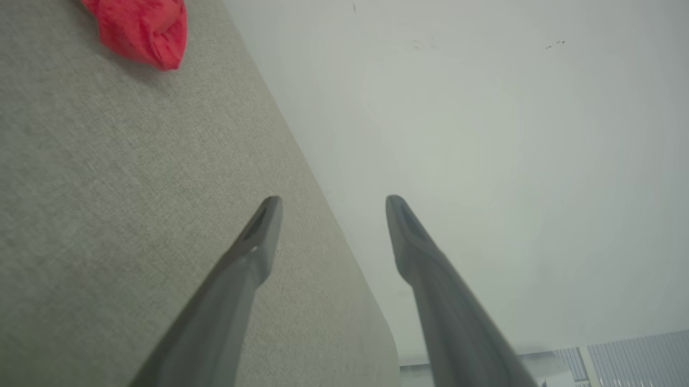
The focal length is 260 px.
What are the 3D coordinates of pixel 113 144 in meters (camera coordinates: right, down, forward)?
(-0.139, -0.024, 0.156)

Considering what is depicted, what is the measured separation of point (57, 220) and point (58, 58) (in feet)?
0.30

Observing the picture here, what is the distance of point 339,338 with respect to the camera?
35.9 cm

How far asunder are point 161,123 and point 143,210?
69mm

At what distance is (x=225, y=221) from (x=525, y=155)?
701 millimetres

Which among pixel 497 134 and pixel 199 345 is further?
pixel 497 134

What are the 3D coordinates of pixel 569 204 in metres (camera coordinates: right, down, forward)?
(0.624, 0.058, 0.699)

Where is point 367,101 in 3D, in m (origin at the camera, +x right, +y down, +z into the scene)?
(0.060, -0.189, 0.605)

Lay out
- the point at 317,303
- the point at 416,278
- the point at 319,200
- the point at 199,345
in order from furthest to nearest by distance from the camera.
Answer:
the point at 319,200
the point at 317,303
the point at 416,278
the point at 199,345

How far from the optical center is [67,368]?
112mm

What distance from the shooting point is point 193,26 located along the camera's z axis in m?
0.27

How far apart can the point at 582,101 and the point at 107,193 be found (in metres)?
0.81

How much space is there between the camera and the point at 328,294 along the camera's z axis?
14.43 inches

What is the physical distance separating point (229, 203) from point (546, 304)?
3.768 feet

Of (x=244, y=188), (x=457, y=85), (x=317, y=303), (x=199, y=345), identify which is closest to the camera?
(x=199, y=345)

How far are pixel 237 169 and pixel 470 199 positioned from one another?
0.65 meters

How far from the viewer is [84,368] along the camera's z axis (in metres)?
0.12

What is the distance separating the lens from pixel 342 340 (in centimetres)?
36.3

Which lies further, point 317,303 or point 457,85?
point 457,85

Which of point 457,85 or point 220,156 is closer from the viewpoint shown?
point 220,156

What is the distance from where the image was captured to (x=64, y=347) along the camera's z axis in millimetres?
113

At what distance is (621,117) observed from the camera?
1.879 ft

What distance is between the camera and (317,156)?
0.69m
